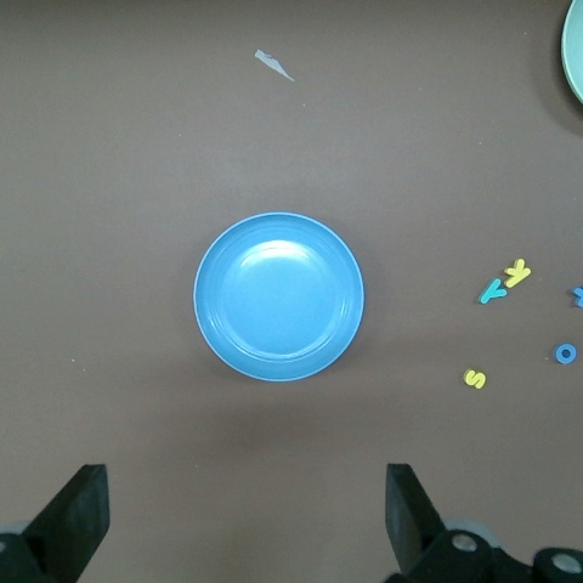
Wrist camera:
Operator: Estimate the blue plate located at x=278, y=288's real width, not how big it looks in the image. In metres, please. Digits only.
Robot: 0.197
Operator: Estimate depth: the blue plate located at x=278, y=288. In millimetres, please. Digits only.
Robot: 565
